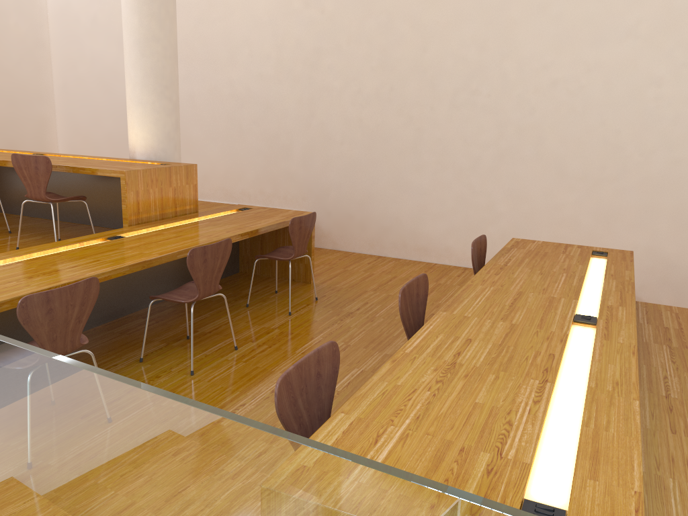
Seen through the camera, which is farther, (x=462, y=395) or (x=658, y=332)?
(x=658, y=332)

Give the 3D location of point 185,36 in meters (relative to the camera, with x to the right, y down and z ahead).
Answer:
(-1.75, -2.45, 6.59)

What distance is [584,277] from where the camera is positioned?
10.3 feet

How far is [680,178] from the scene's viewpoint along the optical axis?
485cm

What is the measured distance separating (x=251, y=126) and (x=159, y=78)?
171 cm

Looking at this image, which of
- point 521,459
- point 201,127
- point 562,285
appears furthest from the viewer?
point 201,127

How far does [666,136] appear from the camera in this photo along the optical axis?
4.84 meters

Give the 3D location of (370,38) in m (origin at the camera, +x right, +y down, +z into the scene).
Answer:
(0.25, -2.10, 5.71)

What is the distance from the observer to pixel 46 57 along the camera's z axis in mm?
7434

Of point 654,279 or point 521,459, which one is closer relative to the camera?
point 521,459

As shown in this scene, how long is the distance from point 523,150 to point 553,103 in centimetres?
47

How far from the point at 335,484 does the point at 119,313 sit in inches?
130

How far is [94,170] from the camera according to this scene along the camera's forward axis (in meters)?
4.14

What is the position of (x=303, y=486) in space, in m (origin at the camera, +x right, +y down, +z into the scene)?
(-0.08, 0.45, 1.18)

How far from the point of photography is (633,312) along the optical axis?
101 inches

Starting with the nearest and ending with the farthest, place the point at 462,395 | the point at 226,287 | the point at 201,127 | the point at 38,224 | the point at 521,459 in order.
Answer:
the point at 521,459, the point at 462,395, the point at 226,287, the point at 38,224, the point at 201,127

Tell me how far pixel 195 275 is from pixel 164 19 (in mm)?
2639

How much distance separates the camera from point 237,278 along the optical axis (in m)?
5.12

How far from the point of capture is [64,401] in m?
1.52

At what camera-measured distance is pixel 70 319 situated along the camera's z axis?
244 centimetres

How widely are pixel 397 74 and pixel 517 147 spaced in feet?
4.38

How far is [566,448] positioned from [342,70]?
4993 millimetres
